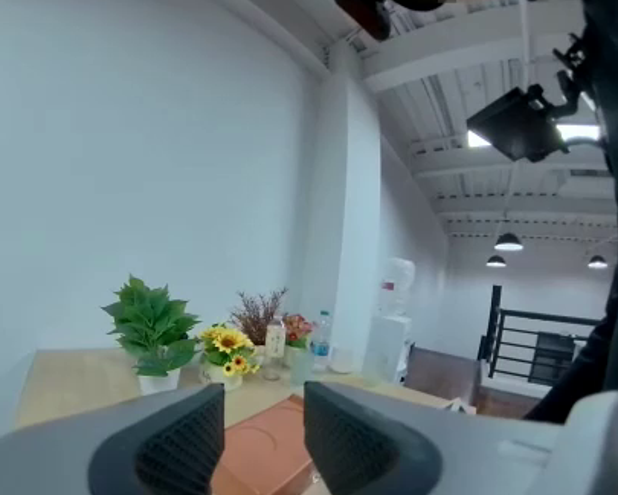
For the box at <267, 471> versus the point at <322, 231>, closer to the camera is the box at <267, 471>.
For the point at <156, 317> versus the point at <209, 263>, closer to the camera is the point at <156, 317>.
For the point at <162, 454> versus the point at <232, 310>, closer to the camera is the point at <162, 454>.
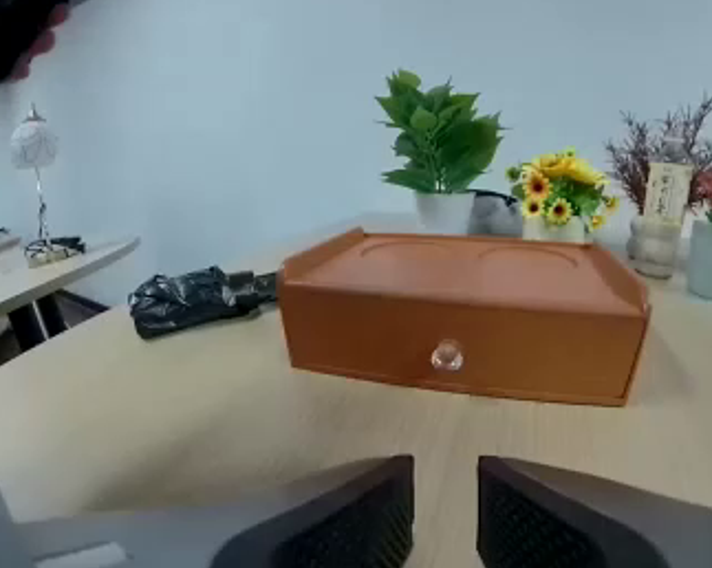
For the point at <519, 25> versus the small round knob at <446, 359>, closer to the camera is the small round knob at <446, 359>.
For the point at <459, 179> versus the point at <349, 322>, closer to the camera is the point at <349, 322>.
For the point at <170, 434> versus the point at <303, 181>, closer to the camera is the point at <170, 434>.
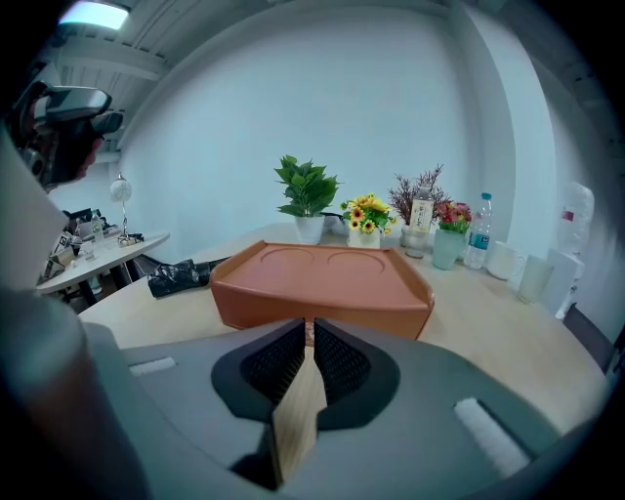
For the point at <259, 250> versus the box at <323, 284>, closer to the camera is the box at <323, 284>.
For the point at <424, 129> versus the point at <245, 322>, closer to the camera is the point at <245, 322>.
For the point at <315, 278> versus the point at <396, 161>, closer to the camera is the point at <315, 278>.
